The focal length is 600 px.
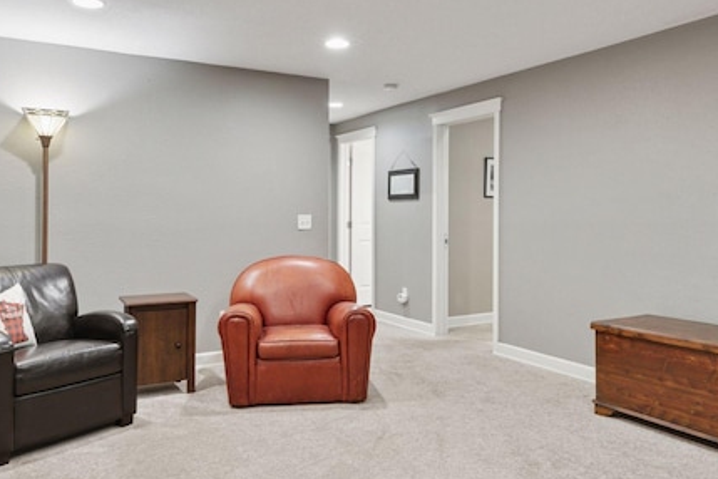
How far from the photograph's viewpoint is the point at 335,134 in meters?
7.37

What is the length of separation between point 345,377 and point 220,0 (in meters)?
2.31

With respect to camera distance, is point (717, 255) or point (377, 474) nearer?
point (377, 474)

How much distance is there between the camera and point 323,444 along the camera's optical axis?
3055 millimetres

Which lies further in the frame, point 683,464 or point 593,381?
point 593,381

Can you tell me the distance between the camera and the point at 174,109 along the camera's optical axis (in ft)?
14.6

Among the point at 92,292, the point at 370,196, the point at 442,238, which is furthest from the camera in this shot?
the point at 370,196

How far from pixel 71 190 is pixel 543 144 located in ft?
11.6

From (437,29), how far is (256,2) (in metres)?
1.18

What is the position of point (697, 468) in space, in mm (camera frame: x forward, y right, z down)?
(2894, 1575, 1067)

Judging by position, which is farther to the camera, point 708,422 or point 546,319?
point 546,319

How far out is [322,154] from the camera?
5.14 meters

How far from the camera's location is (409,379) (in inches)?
170

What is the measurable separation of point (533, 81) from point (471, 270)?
2.19m

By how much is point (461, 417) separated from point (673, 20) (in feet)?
8.84

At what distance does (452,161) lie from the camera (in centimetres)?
608

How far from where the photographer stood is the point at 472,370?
4.58 metres

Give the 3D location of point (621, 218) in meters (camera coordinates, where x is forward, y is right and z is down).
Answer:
(4.15, 1.78, -0.14)

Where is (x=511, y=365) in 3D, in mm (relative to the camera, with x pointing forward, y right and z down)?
(4749, 1183, 986)

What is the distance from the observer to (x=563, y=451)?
3.04 meters

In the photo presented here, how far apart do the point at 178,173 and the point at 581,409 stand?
10.5ft

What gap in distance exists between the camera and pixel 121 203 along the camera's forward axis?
425 centimetres

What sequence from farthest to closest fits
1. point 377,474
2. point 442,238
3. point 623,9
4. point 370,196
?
point 370,196 → point 442,238 → point 623,9 → point 377,474
